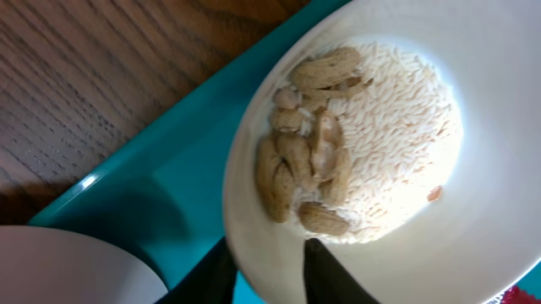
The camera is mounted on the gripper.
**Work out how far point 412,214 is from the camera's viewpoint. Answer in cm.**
12.7 cm, roughly.

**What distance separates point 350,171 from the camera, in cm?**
Roughly 11.2 cm.

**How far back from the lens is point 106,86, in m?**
Approximately 0.104 m.

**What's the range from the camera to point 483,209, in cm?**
I'd estimate 11.1 cm.

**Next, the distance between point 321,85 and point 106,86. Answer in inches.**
Just about 3.2 in.

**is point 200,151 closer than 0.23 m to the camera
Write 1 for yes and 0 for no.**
1

